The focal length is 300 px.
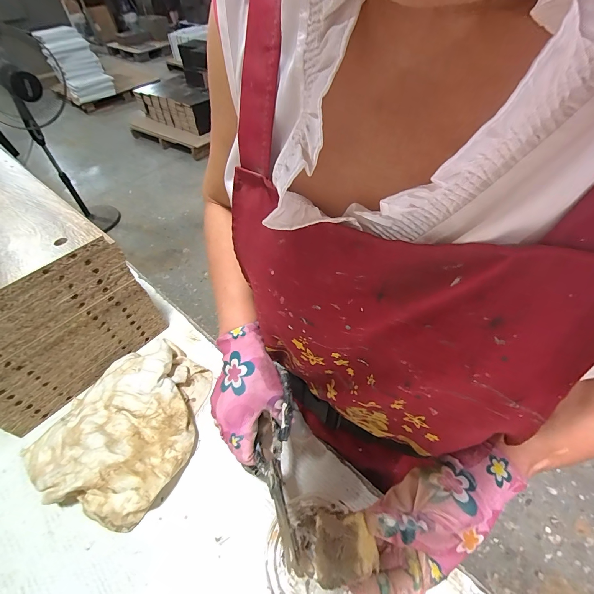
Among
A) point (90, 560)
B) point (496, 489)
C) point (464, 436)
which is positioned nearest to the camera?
point (464, 436)

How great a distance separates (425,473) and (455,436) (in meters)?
0.068

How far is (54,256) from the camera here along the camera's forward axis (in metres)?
0.348

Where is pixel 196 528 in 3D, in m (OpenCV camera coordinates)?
(-0.113, 0.258, 0.340)

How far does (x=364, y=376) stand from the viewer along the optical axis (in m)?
0.250

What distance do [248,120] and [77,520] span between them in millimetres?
454

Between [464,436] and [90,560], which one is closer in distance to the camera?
[464,436]

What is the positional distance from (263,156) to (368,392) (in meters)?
0.195

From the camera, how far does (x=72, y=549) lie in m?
0.331

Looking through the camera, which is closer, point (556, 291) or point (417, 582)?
point (556, 291)

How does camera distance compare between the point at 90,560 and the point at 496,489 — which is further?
the point at 90,560

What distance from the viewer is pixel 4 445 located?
405mm

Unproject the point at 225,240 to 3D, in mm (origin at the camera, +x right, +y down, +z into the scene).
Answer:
(-88, -71, 379)

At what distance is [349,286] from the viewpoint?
0.195 meters

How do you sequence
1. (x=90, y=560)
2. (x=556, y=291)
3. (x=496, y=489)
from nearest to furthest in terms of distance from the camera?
(x=556, y=291) → (x=496, y=489) → (x=90, y=560)

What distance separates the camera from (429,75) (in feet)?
0.428

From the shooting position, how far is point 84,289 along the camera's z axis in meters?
0.380

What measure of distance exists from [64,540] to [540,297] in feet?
1.631

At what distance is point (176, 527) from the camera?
34.1 centimetres

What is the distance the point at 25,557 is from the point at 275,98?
510 millimetres

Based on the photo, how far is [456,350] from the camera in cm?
18.0

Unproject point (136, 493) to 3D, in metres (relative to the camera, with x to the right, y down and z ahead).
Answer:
(-0.173, 0.211, 0.328)

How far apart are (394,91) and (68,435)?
1.541 feet
